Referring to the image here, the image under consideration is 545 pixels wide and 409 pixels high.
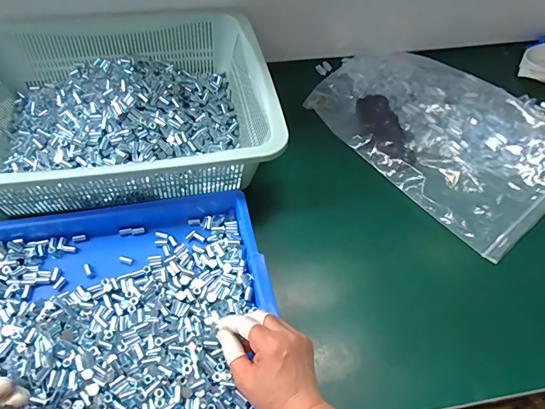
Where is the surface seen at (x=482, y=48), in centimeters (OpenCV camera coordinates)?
(43.6, -32.6, 87.3)

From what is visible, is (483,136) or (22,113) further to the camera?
(483,136)

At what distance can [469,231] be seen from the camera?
561 millimetres

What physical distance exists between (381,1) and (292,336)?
26.16 inches

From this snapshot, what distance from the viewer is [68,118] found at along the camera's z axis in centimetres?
53.6

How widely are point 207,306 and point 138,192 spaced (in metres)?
0.181

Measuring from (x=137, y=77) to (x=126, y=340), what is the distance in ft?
1.294

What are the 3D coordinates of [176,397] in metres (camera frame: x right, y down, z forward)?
(-0.100, 0.200, 0.387)

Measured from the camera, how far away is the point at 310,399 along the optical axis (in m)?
0.348

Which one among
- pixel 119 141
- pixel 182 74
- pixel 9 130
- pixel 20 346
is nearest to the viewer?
pixel 20 346

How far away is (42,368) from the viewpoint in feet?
1.236

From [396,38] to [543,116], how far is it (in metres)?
0.300

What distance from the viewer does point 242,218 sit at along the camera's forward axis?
50.7 centimetres

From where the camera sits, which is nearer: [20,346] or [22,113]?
[20,346]

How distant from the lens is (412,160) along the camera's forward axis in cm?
63.0

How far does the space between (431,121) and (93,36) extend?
57.5 centimetres

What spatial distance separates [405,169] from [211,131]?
0.305 meters

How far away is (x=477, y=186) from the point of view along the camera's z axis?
24.38 inches

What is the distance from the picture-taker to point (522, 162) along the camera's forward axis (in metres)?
0.642

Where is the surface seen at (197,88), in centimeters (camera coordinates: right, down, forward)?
(-12.9, -19.7, 66.1)

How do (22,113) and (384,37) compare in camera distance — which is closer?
(22,113)

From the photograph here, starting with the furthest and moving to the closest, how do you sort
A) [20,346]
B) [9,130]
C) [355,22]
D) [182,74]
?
[355,22]
[182,74]
[9,130]
[20,346]

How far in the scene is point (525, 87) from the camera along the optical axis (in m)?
0.801
